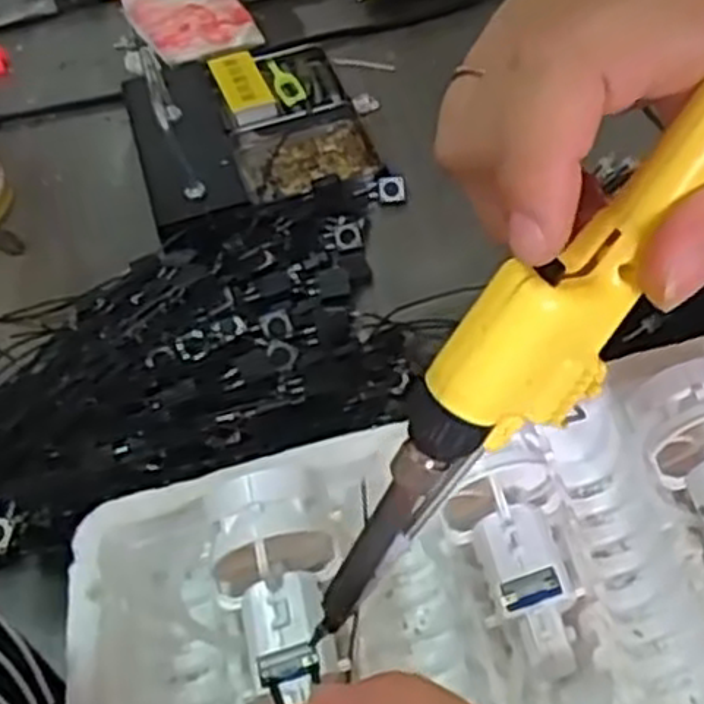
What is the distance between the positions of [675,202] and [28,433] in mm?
241

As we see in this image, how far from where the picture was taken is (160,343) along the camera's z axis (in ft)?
1.207

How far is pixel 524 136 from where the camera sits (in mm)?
193

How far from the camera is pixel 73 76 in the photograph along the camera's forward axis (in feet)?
1.730

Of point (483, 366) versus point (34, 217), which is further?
point (34, 217)

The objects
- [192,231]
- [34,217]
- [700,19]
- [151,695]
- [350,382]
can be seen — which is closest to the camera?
[700,19]

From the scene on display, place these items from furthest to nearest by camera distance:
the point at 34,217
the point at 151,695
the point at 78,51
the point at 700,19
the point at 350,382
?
the point at 78,51 → the point at 34,217 → the point at 350,382 → the point at 151,695 → the point at 700,19

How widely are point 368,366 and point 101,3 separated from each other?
326 millimetres

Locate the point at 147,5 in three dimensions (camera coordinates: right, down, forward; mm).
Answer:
(-111, -188, 522)

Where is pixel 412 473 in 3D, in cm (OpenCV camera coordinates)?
(1.5, 2.8, 23.2)

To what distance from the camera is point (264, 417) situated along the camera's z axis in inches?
13.78

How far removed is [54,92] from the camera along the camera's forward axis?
519 mm

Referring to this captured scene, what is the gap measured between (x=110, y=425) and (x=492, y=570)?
150mm

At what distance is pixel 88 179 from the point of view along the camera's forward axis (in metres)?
0.477

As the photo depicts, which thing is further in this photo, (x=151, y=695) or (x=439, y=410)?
(x=151, y=695)

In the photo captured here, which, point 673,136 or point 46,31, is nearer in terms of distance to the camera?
point 673,136

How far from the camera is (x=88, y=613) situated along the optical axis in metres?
0.289

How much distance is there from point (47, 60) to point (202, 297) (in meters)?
0.242

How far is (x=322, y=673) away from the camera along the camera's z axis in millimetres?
267

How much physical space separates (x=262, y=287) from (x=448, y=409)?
18.4cm

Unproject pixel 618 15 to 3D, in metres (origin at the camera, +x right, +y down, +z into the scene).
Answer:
(0.054, -0.068, 0.185)

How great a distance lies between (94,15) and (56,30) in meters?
0.023

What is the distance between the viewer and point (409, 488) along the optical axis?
0.233 meters
